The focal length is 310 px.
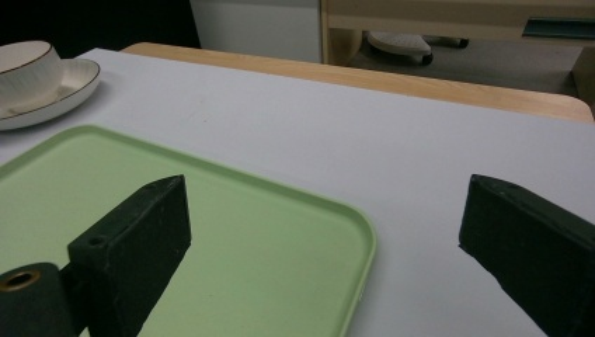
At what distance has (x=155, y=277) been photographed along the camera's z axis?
0.074 meters

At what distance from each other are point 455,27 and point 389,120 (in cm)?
113.3

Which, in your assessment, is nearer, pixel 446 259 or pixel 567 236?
pixel 567 236

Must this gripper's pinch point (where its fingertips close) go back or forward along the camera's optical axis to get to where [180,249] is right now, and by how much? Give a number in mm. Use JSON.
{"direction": "back", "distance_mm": 25}

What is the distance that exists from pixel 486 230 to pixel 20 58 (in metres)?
0.582

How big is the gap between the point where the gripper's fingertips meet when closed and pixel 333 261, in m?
0.120

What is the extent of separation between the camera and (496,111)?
1.094ft

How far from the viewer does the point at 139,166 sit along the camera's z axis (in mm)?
310

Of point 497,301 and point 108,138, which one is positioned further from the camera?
point 108,138

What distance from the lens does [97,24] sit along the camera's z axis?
105.3cm

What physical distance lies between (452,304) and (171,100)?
390 millimetres

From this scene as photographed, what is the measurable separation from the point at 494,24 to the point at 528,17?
0.327ft

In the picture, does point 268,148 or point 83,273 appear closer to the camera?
point 83,273

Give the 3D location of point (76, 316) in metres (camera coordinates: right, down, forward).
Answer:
(-0.041, 0.028, 0.057)

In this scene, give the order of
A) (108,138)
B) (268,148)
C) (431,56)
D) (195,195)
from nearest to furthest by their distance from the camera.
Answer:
(195,195) < (268,148) < (108,138) < (431,56)

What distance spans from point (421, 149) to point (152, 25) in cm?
132.3

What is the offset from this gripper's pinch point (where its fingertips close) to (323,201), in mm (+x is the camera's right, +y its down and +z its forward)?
(12, 20, 134)

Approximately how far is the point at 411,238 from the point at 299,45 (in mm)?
1412

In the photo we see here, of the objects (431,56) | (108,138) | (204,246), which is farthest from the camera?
(431,56)

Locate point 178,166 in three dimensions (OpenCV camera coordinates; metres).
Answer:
(-0.118, -0.002, 0.305)

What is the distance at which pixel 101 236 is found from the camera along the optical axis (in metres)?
0.061

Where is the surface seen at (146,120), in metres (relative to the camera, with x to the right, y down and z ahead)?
(-0.189, -0.060, 0.382)

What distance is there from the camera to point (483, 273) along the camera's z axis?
7.95 inches

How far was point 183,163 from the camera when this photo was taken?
30.6 cm

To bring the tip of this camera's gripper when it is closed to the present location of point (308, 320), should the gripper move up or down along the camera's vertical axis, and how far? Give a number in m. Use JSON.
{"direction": "down", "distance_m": 0.088}

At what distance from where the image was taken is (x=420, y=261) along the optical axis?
0.212 meters

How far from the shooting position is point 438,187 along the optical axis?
26.0 cm
